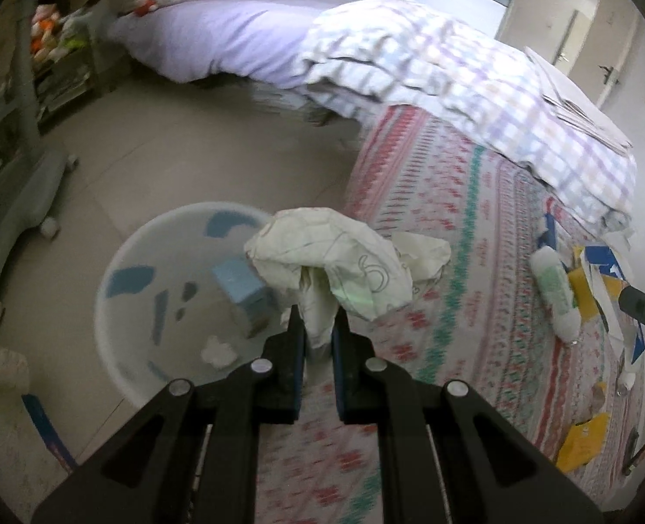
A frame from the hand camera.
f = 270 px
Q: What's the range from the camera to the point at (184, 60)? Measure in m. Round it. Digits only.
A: 0.59
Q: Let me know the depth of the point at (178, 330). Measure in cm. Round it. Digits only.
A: 29
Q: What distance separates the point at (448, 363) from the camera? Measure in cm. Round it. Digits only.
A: 18
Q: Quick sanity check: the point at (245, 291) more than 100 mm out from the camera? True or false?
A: true
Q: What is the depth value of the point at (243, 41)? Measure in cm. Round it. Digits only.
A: 46
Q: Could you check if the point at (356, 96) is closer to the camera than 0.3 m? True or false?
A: false
